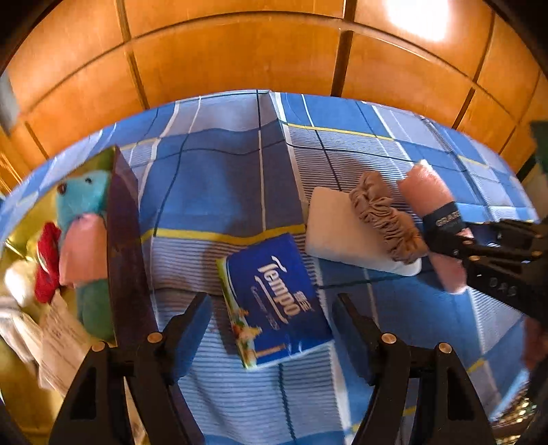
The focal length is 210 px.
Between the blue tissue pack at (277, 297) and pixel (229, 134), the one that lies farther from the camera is pixel (229, 134).
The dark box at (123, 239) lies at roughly 0.123 metres from the camera.
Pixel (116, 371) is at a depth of 0.054 metres.
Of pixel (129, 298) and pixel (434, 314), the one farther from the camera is pixel (434, 314).
